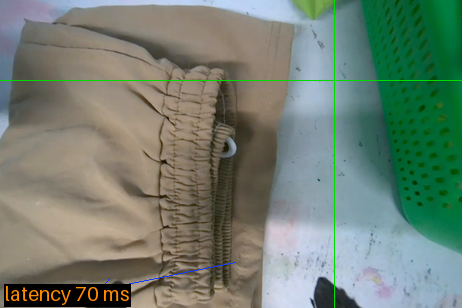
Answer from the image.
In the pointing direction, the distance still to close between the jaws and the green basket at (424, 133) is 6.1 cm.
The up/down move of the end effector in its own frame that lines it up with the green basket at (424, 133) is 5.5 cm up.
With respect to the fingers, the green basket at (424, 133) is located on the right.
